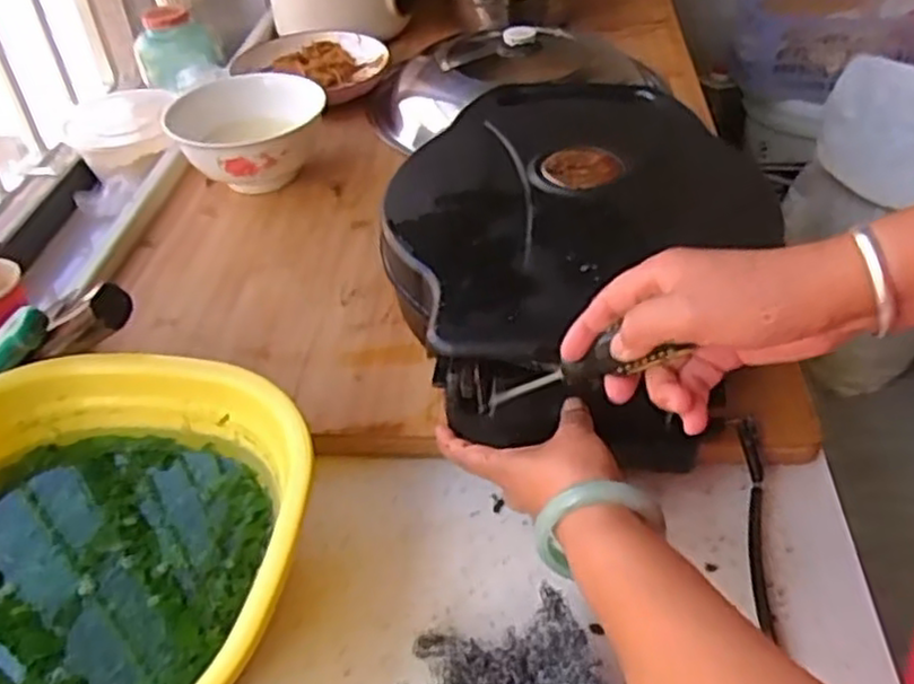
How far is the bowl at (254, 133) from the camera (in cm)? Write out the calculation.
Opposite edges: (163, 121), (321, 121)
Actual size: about 15.8 cm
Size in the image = 321 - 163 = 158 px
Focal length: about 780 px
Depth = focal length * actual size / size in the image = 780 * 15.8 / 158 = 78.0 cm
